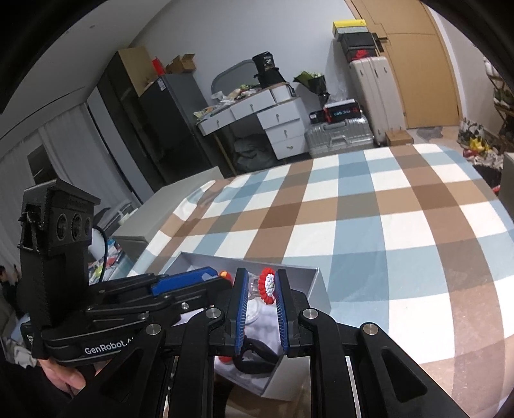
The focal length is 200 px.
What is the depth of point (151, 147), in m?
2.140
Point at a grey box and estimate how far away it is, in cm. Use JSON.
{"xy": [282, 385], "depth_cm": 9.3}
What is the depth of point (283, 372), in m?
0.093
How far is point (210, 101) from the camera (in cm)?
192.6
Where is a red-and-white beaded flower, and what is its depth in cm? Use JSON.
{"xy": [266, 279], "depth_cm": 11.7}
